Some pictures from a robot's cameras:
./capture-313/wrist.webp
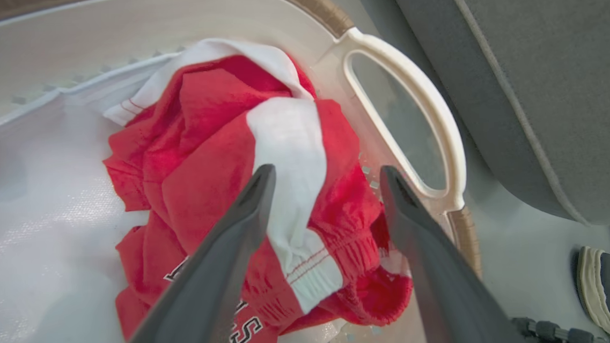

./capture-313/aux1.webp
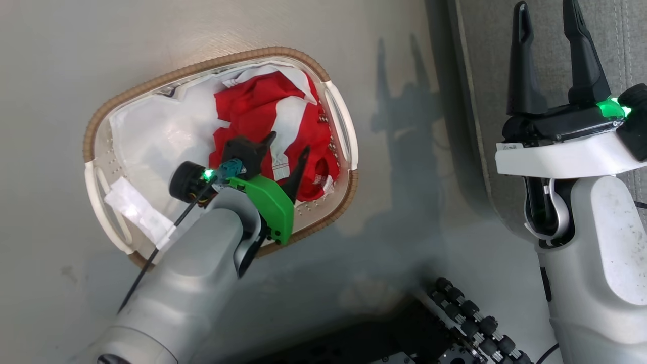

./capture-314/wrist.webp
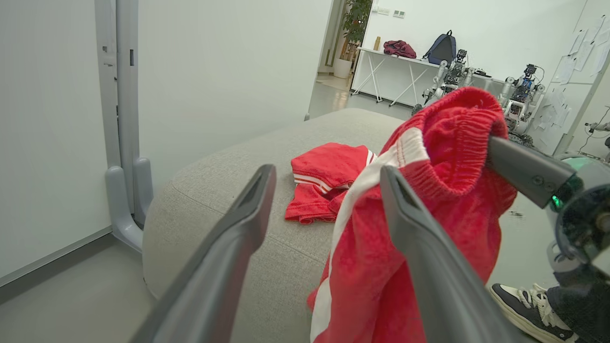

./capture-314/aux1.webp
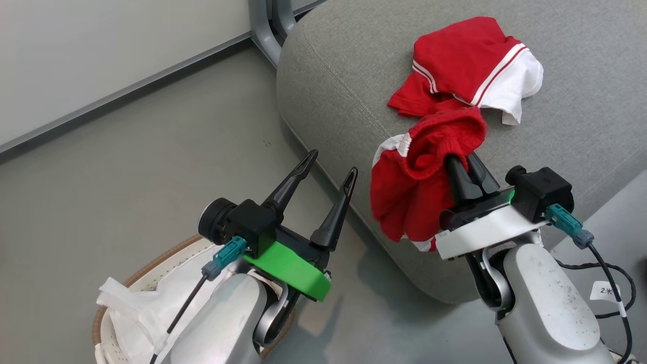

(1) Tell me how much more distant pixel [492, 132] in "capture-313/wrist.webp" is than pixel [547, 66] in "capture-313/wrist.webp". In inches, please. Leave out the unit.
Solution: 3.5
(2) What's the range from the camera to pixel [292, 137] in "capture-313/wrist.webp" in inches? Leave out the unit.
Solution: 4.9
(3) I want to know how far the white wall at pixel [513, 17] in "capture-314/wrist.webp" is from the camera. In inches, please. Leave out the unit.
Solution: 116.4
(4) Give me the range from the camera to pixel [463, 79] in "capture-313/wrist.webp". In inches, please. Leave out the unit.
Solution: 11.9
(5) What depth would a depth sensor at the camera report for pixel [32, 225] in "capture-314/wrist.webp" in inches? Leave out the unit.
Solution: 20.0
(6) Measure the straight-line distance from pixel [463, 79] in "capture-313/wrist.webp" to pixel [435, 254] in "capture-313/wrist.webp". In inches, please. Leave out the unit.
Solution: 12.4
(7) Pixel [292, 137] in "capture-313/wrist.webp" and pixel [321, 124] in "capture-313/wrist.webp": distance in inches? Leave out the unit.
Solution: 0.6
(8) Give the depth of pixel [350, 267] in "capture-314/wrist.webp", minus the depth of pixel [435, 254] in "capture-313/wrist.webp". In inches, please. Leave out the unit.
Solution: 3.9
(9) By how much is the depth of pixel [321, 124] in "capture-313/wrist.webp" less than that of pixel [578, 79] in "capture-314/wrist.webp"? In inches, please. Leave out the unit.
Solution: 86.1
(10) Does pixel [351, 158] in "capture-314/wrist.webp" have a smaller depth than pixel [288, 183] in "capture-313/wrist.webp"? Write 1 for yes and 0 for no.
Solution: 0
